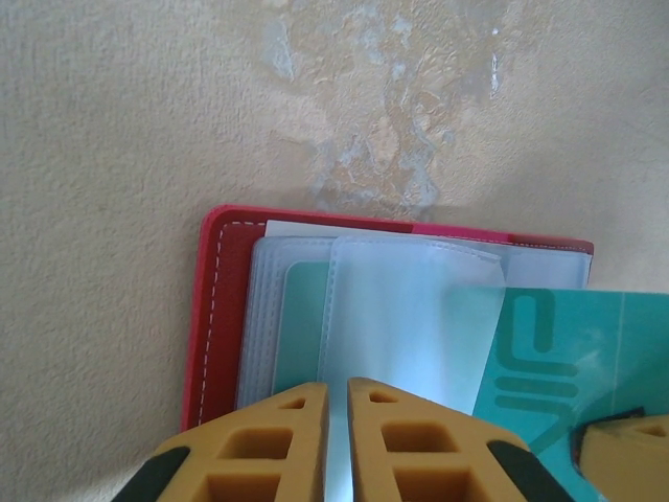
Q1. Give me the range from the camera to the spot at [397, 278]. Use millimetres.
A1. About 99 mm.

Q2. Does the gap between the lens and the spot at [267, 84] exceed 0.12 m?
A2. No.

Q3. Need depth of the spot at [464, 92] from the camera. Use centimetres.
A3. About 12 cm.

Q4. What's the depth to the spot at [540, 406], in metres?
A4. About 0.11 m.

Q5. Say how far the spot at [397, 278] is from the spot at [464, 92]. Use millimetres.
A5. About 59 mm.

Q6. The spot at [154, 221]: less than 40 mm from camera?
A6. No.

